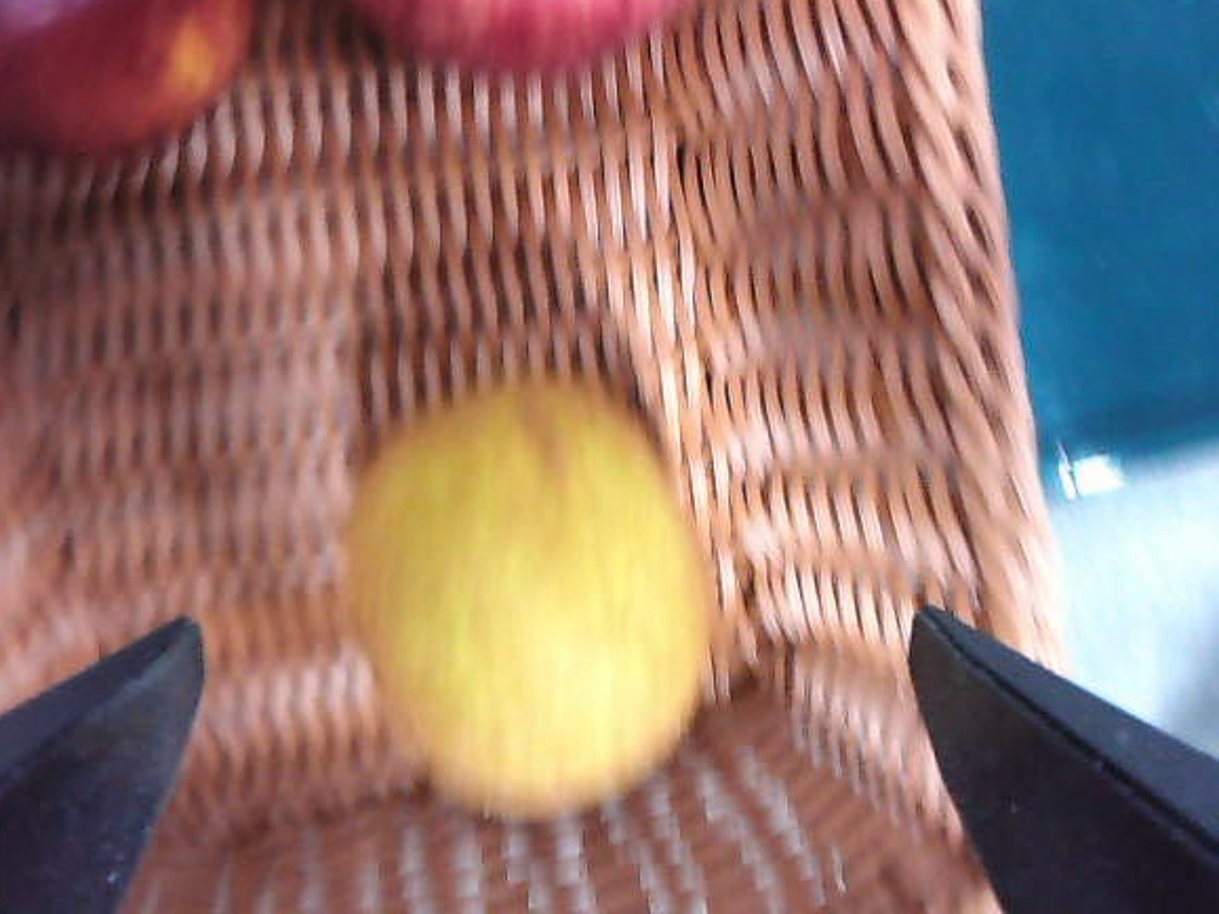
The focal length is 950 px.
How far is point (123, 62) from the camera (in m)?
0.13
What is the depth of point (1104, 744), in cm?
8.7
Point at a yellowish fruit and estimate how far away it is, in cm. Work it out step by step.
Pixel: (529, 601)
Edge pixels: (450, 407), (614, 795)
Span in the image = √((614 − 450)² + (795 − 407)²) = 421 px
Physical span ≈ 6.9 cm
Distance = focal length × physical span / span in the image = 950 × 6.9 / 421 = 15.6 cm
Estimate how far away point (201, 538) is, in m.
0.18
